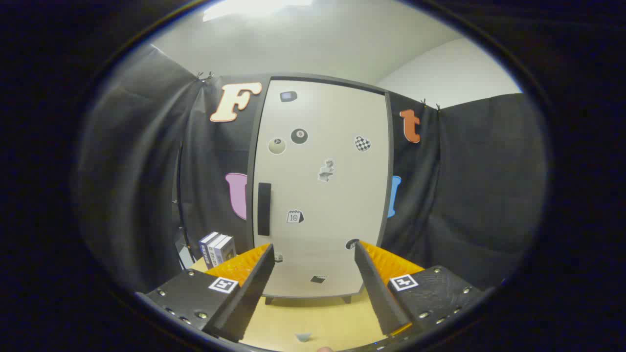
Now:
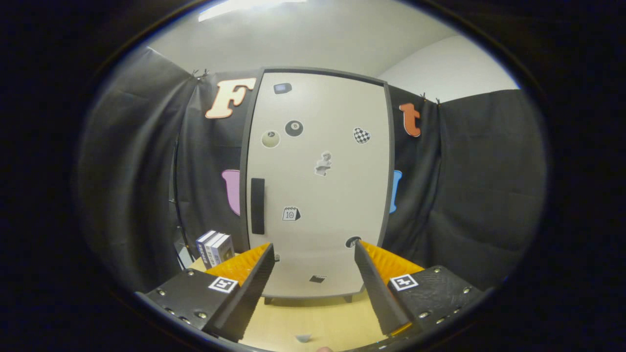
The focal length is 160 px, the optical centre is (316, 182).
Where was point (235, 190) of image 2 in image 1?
[239, 193]
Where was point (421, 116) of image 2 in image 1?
[421, 122]
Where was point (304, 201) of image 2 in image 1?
[307, 205]
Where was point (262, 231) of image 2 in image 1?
[267, 233]
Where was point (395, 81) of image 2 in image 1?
[397, 87]
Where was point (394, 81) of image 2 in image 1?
[395, 87]
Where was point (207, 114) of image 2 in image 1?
[212, 117]
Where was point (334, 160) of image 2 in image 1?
[336, 167]
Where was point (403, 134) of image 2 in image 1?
[403, 141]
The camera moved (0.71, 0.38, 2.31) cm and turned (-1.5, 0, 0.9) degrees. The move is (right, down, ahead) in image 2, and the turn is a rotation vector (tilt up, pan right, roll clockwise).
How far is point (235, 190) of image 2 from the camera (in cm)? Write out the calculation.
Same point in image 1: (239, 193)
Lens distortion: too large to triangulate
Estimated depth ≈ 73.5 cm
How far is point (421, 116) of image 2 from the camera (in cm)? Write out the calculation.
Same point in image 1: (421, 122)
Lens distortion: too large to triangulate
Estimated depth ≈ 82.6 cm
